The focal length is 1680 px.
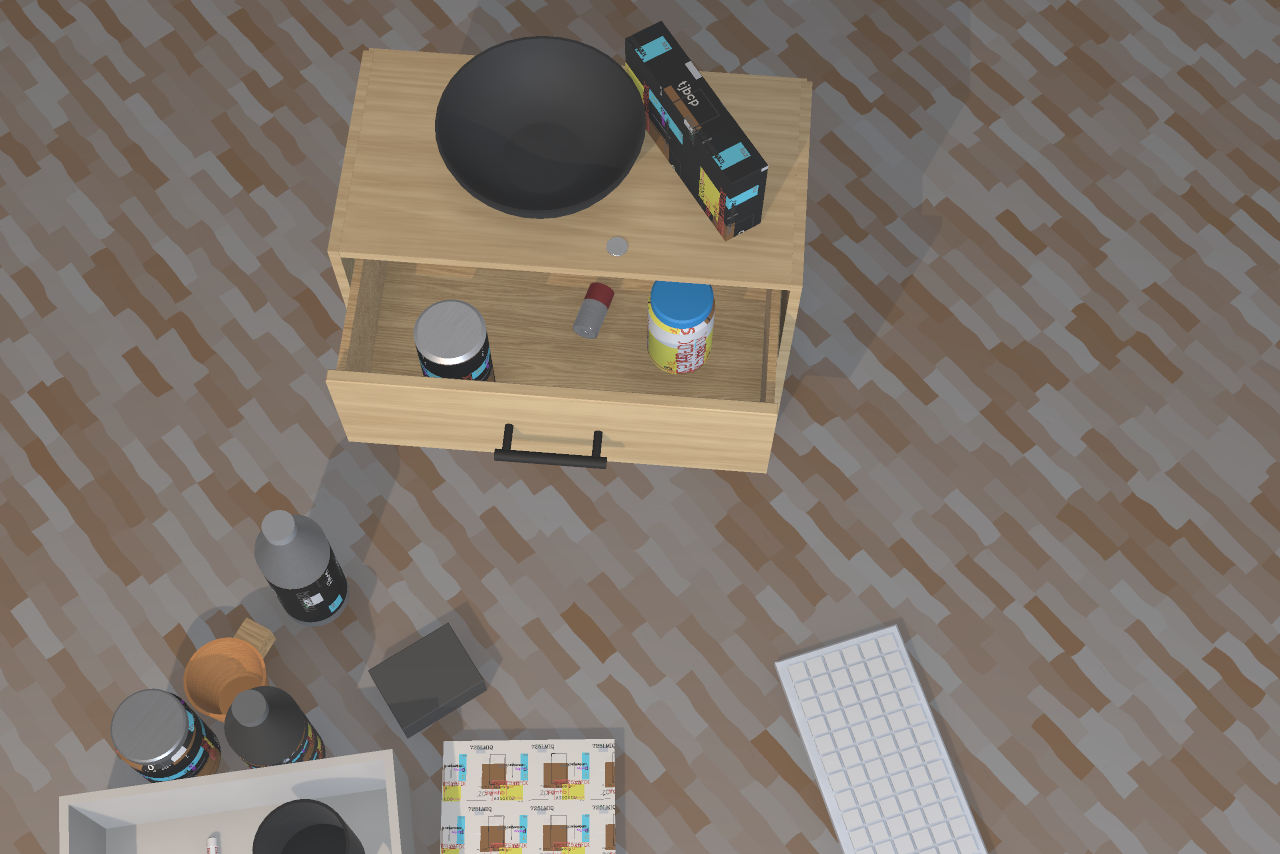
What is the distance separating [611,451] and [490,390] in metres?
0.15

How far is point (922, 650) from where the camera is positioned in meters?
1.70

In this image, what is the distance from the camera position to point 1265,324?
184.8cm

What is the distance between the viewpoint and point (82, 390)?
180.9 centimetres

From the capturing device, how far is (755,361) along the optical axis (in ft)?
5.40

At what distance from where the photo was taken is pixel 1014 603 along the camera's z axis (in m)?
1.72

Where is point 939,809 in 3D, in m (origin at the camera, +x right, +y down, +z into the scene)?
(0.287, 0.367, 1.615)

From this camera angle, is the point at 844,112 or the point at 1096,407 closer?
the point at 1096,407

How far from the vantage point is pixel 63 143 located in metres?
1.94

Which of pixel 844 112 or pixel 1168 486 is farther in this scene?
pixel 844 112

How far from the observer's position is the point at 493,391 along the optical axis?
1.49 metres

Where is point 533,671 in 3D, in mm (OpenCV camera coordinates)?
(-107, 245, 1686)

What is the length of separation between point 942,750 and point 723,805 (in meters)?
0.22

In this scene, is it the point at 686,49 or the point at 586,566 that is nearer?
the point at 586,566

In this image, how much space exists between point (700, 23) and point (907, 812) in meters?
0.95

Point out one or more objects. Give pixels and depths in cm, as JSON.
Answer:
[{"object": "box", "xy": [697, 132], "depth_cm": 146.4}, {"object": "can", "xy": [453, 342], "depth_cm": 151.7}]

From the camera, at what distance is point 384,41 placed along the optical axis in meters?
2.00

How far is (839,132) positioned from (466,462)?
585mm
